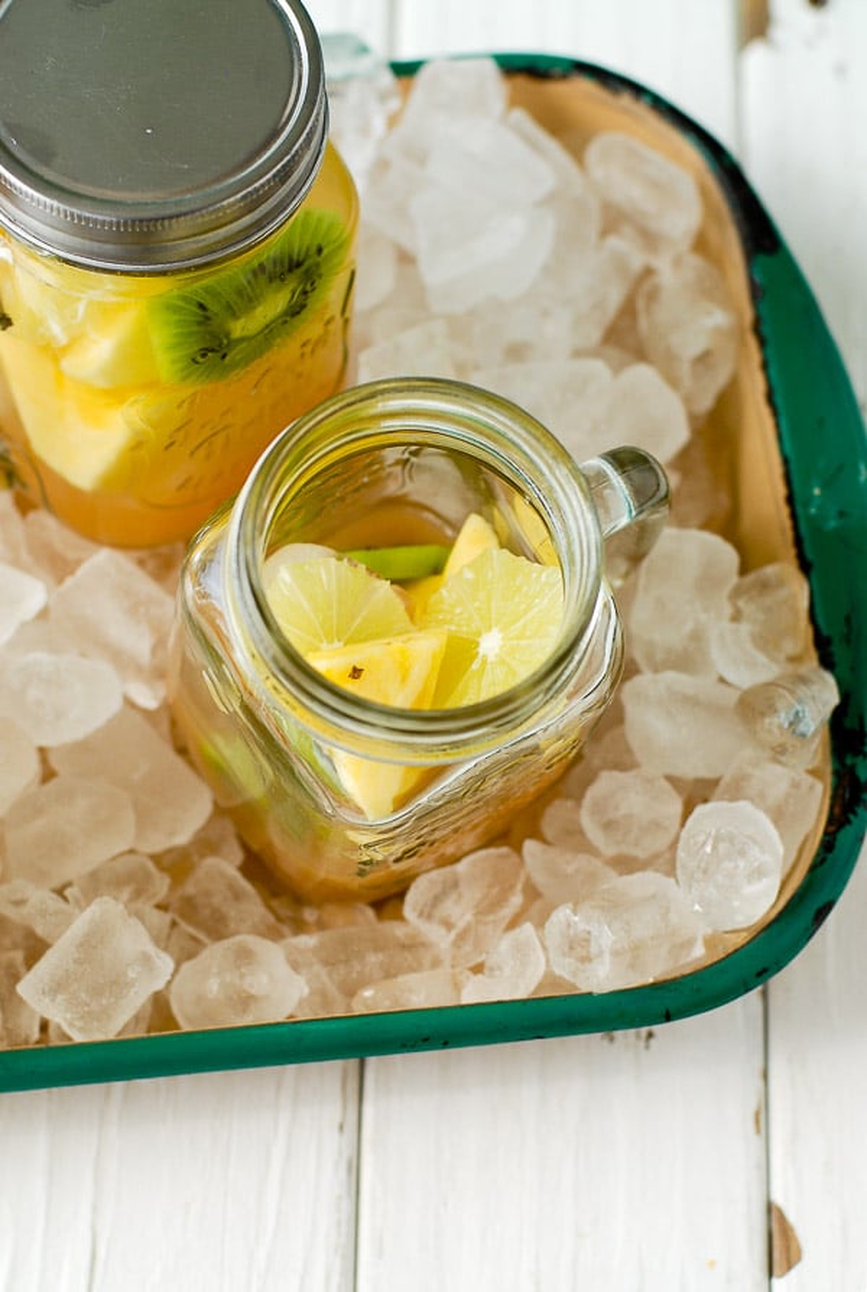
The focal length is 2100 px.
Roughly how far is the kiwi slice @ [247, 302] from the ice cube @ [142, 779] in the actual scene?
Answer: About 0.121 metres.
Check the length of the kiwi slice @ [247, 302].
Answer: About 0.050 metres.
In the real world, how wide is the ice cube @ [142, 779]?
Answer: About 0.027 metres.
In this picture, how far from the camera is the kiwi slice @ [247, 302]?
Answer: About 0.448 metres.
